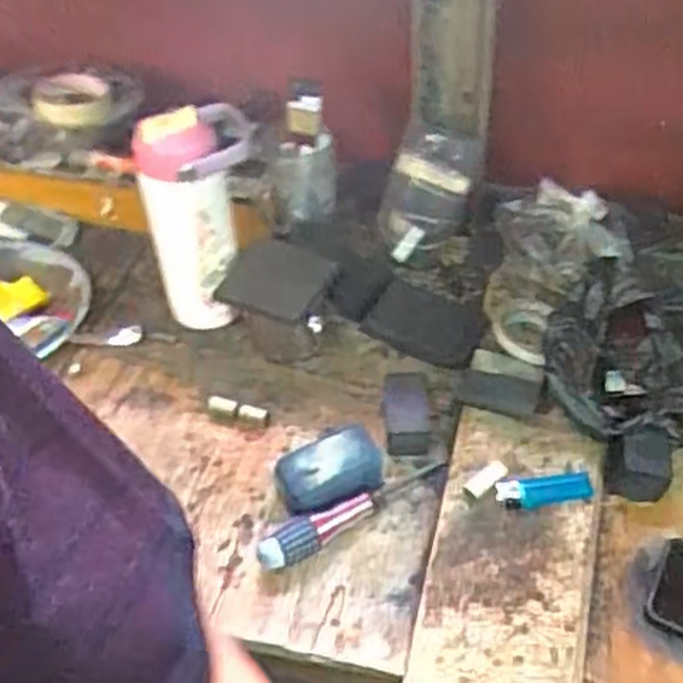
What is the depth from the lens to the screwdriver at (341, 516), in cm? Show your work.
Opposite edges: (258, 562), (444, 461)
Physical size parallel to the image plane: about 17.4 cm
Size in the image = sqrt((444 - 258)^2 + (562 - 461)^2) = 212 px
Focal length: about 830 px
Distance = focal length * physical size / size in the image = 830 * 17.4 / 212 = 68.1 cm
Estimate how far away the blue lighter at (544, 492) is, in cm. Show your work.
Opposite edges: (495, 497), (592, 485)
Physical size parallel to the image plane: about 8.2 cm
Size in the image = sqrt((592 - 495)^2 + (497 - 485)^2) = 98 px
Distance = focal length * physical size / size in the image = 830 * 8.2 / 98 = 69.4 cm
